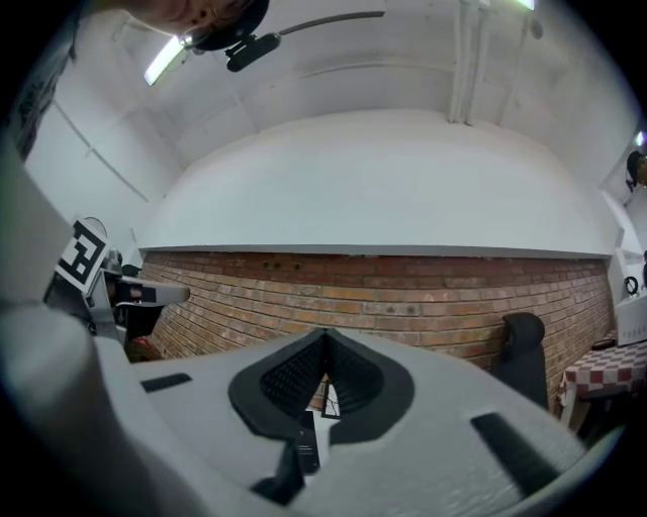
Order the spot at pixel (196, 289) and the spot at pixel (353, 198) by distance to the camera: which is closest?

the spot at pixel (353, 198)

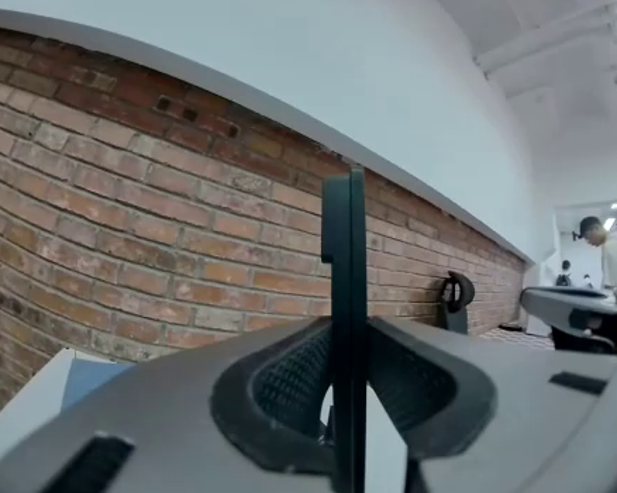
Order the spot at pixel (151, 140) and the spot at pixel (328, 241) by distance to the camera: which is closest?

the spot at pixel (328, 241)

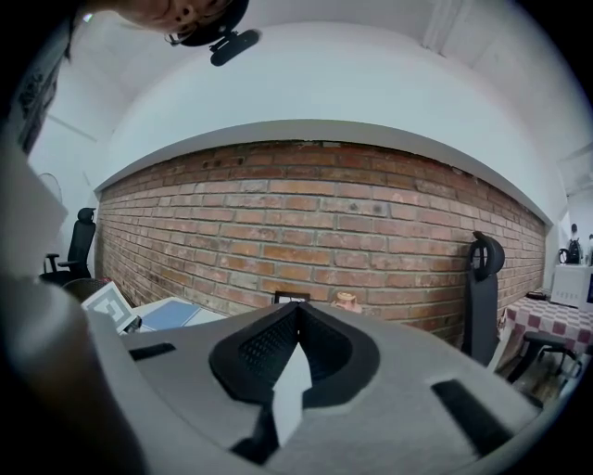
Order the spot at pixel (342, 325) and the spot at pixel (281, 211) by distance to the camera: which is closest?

the spot at pixel (342, 325)

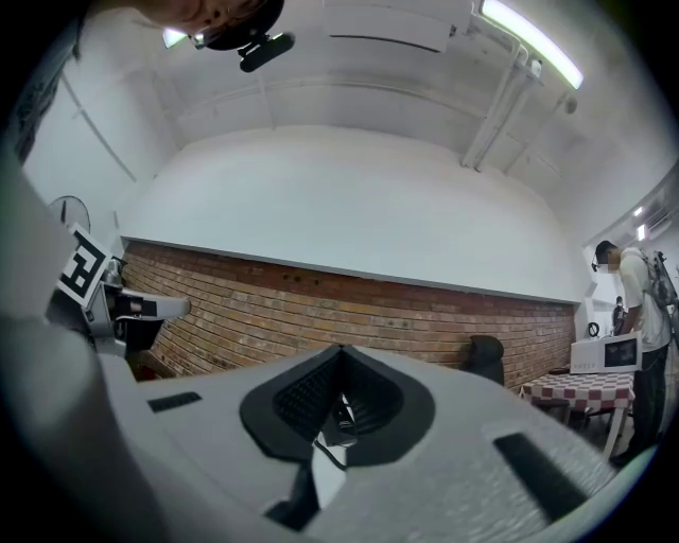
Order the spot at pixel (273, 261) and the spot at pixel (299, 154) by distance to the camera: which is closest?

the spot at pixel (273, 261)

